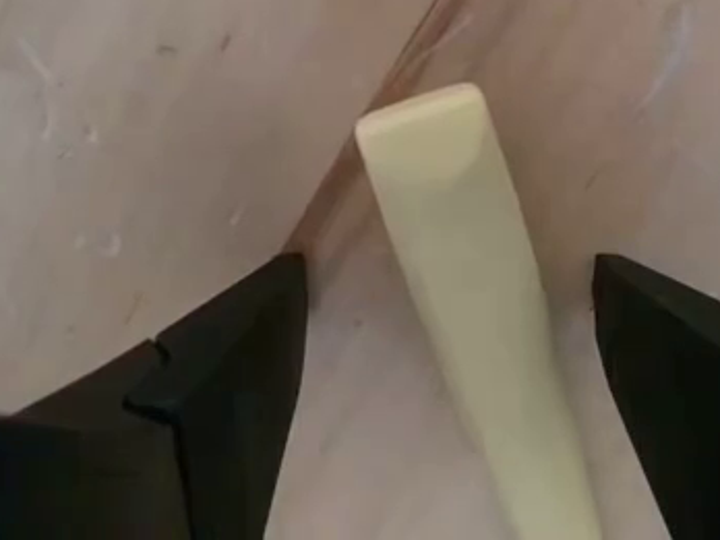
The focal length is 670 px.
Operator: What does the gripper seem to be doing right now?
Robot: It seems to be lining up its open fingers around a long object to grasp it.
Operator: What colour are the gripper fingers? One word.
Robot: Black
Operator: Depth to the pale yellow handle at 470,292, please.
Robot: approximately 9.9 centimetres
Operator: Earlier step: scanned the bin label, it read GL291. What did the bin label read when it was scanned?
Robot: The bin label read GL291.
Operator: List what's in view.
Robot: Two dark gripper fingers, a long pale yellow bar-shaped object, and a scuffed pinkish-beige surface with a brown line across it.
